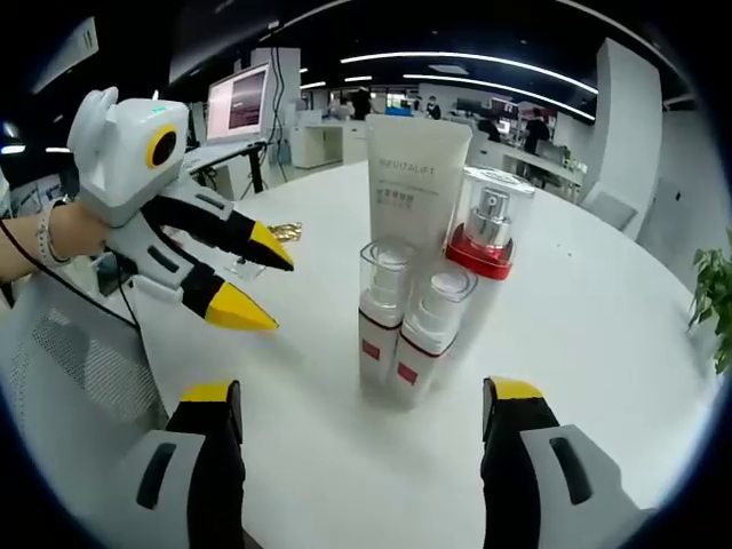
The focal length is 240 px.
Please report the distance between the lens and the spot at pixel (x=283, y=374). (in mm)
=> Roughly 194 millimetres from the viewpoint.
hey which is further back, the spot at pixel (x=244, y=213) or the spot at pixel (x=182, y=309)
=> That would be the spot at pixel (x=244, y=213).
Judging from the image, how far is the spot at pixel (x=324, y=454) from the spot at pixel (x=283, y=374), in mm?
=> Somewhere around 81 millimetres.
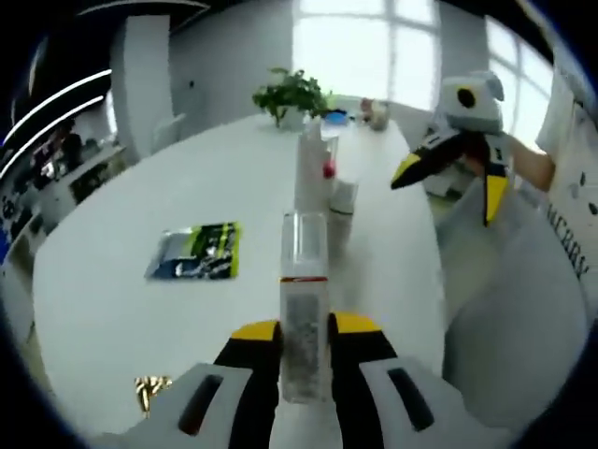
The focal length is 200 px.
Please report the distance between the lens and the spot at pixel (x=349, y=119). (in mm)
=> Roughly 1265 millimetres from the viewpoint.
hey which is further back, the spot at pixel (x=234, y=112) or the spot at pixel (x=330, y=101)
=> That would be the spot at pixel (x=234, y=112).
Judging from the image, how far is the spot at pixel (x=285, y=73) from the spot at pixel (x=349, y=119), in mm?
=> Somewhere around 616 millimetres.
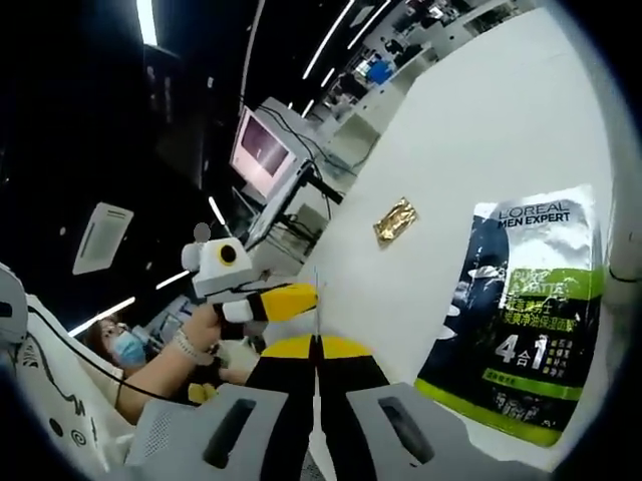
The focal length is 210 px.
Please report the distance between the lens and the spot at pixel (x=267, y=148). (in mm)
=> Roughly 588 millimetres from the viewpoint.
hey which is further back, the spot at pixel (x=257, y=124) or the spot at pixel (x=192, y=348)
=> That would be the spot at pixel (x=257, y=124).
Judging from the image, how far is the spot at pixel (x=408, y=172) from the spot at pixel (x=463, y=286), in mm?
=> Somewhere around 235 millimetres.
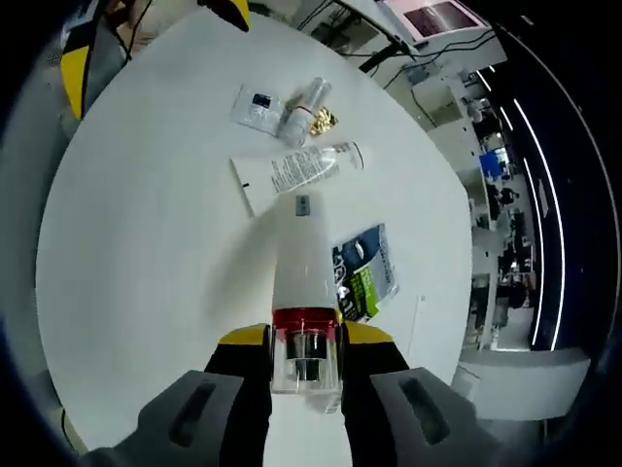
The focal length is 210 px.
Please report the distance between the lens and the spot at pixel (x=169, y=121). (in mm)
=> Roughly 150 millimetres from the viewpoint.
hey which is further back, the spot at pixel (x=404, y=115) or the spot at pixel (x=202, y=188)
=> That would be the spot at pixel (x=404, y=115).
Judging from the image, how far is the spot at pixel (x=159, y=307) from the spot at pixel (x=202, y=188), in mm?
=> Somewhere around 114 millimetres.
